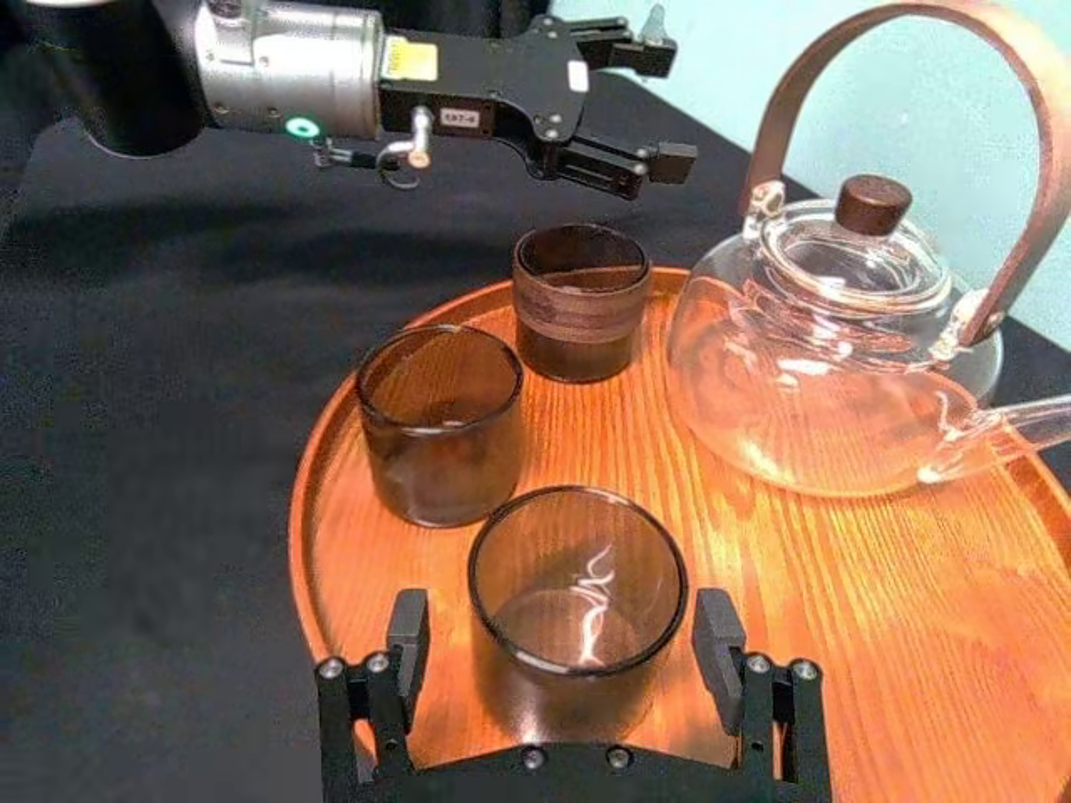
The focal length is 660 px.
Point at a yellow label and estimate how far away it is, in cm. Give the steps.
Position in the image: (407, 59)
Opposite edges: (386, 57), (438, 60)
Size in pixels = sqrt((438 - 386)**2 + (60 - 57)**2) = 52 px
True size ~ 2.4 cm
Distance = focal length * true size / size in pixels = 660 * 2.4 / 52 = 30.5 cm
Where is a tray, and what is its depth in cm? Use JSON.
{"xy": [927, 594], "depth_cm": 26.0}
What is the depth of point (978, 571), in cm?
26.9
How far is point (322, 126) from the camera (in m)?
0.31
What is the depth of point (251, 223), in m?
0.48
